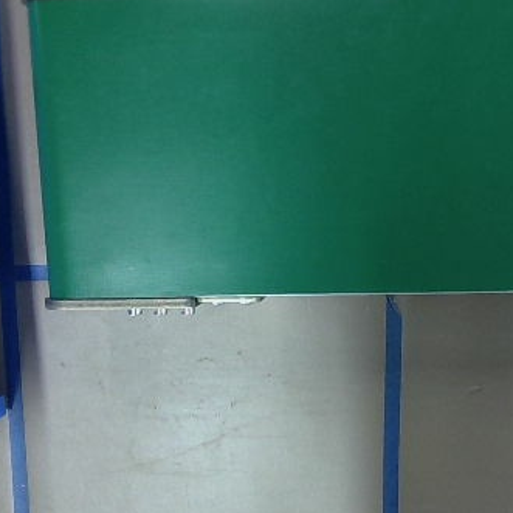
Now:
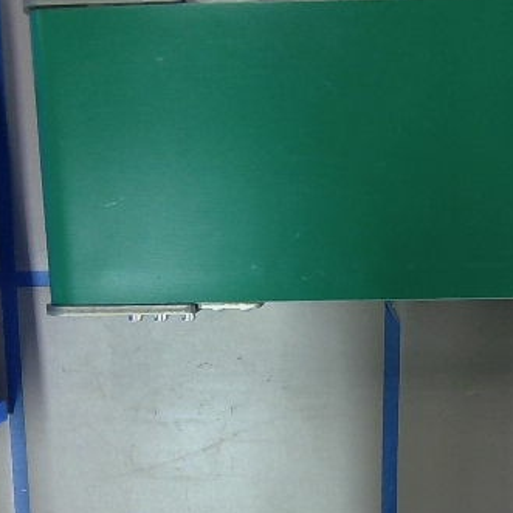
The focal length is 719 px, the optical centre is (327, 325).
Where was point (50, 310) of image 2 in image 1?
[48, 304]
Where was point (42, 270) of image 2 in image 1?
[41, 264]
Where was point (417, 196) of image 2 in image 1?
[419, 189]
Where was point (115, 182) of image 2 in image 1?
[114, 174]
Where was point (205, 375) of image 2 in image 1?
[205, 370]
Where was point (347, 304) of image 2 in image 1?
[348, 299]
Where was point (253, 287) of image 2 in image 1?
[252, 281]
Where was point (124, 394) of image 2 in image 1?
[124, 389]
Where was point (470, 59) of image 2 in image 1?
[472, 50]
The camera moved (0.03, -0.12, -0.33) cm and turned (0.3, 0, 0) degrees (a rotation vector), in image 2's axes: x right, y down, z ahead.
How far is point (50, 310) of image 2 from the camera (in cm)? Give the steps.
Match in image 1: (48, 304)
Lens distortion: small
With the camera's turn undone = (48, 304) rotated by (-0.3, 0, 0) degrees = (48, 308)
Disparity in x = 48 - 50 = -2 px, too small to triangulate
Depth ~ 38.2 cm
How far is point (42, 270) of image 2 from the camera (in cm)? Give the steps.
Match in image 1: (41, 264)
Lens distortion: small
With the camera's turn undone = (41, 264) rotated by (-0.3, 0, 0) degrees = (41, 268)
Disparity in y = 268 - 270 = -2 px, too small to triangulate
Depth ~ 44.7 cm
